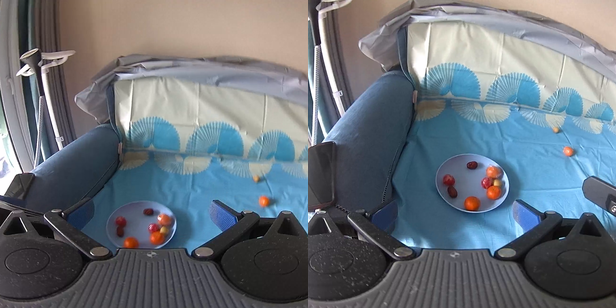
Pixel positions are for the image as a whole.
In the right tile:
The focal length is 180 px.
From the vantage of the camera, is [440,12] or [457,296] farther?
[440,12]

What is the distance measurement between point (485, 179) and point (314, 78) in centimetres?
76.1

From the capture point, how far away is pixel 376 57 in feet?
2.056

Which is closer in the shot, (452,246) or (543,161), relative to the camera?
(452,246)

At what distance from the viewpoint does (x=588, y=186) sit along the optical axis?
0.120m

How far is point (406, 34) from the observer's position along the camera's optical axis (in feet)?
1.943

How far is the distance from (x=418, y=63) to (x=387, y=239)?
29.45 inches

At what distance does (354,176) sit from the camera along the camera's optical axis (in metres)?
0.303

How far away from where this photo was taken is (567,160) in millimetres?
580

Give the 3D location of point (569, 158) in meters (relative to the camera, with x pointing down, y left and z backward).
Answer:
(0.017, -0.412, -0.586)

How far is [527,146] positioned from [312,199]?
65.2 centimetres

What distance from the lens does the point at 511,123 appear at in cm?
71.7

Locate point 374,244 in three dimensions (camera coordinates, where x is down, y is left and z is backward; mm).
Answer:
(40, 38, -63)

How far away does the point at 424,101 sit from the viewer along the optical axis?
0.750 meters

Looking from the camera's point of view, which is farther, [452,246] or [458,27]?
[458,27]

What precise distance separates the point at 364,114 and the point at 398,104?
16.6cm

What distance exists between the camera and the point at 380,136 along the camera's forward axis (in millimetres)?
426
